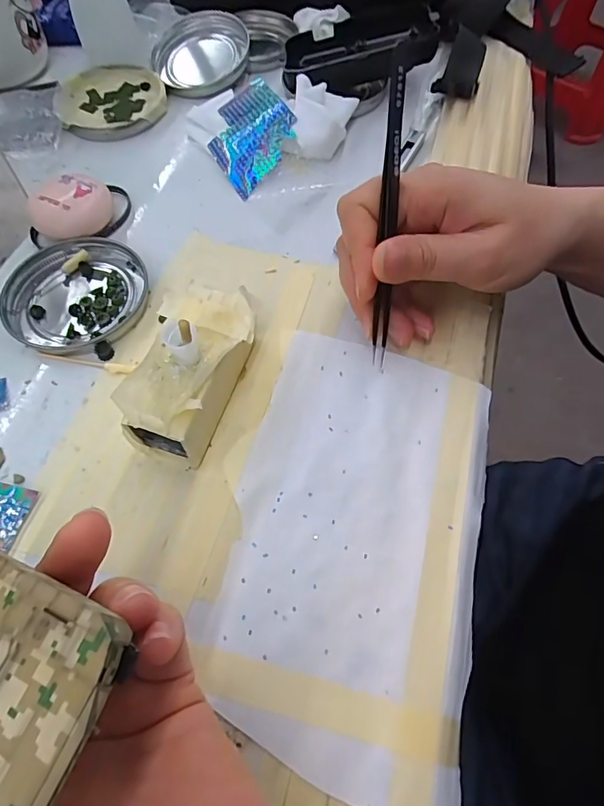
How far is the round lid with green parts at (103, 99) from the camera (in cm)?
34.4
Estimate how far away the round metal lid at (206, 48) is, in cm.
35.5
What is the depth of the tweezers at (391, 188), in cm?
20.9
